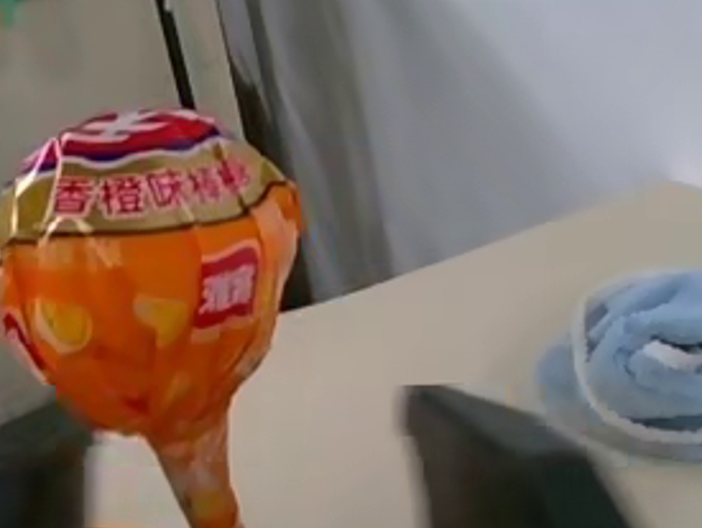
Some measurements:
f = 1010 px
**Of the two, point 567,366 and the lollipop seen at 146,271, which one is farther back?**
Point 567,366 is further.

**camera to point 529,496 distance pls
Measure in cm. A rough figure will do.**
Maybe 8 centimeters.

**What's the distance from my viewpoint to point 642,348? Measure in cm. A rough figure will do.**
Point 642,348 sits about 48 centimeters away.

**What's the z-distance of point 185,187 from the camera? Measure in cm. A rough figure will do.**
Somewhere near 9 centimeters.

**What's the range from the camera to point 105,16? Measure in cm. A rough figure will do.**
The camera is 101 centimeters from point 105,16.

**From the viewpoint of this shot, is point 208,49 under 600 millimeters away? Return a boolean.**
false

